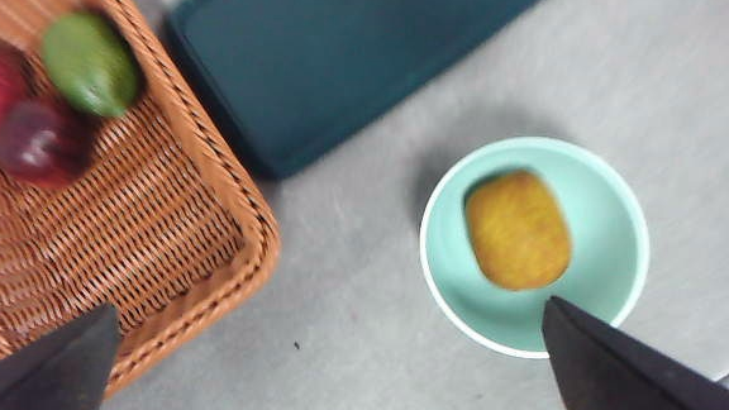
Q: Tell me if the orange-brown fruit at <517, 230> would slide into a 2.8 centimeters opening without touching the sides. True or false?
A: false
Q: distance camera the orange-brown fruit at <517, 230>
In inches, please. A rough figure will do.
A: Close to 13 inches.
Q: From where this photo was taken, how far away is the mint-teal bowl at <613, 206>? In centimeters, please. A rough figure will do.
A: It's about 34 centimeters away.
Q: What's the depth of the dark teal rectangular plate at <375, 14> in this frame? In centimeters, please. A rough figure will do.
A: 41 centimeters or so.
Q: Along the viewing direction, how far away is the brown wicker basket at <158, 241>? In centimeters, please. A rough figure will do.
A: Around 41 centimeters.
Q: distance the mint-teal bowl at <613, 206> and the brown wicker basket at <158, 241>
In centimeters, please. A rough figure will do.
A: I get 30 centimeters.
